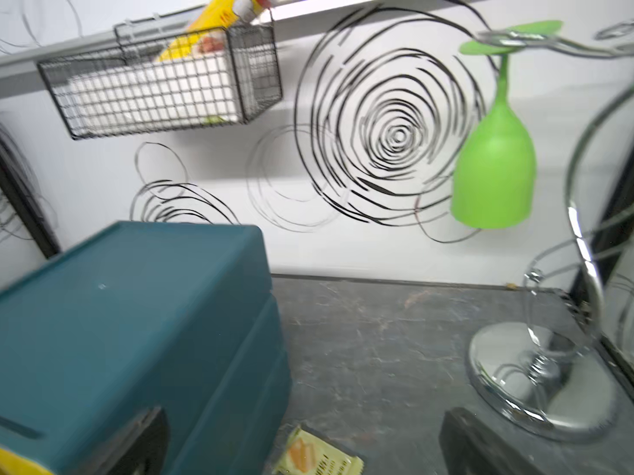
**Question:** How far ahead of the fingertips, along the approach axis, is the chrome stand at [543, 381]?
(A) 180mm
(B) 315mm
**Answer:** A

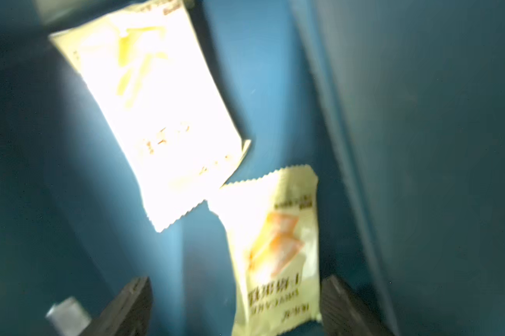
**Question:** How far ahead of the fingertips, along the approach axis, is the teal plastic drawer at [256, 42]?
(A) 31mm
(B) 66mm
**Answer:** B

